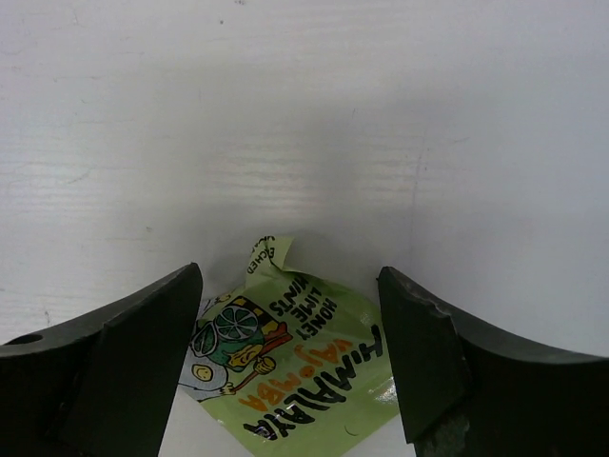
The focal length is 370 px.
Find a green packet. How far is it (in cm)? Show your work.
Location: (286, 364)
Endpoints: (223, 295), (371, 432)
Apparent size = √((371 − 223)² + (432 − 295)²) = 202 px
Actual size ≈ 7.9 cm
Distance from the camera = focal length × actual size / apparent size = 370 × 7.9 / 202 = 14.5 cm
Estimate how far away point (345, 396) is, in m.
0.138
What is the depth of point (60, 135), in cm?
14.8
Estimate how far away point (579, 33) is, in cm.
13.1
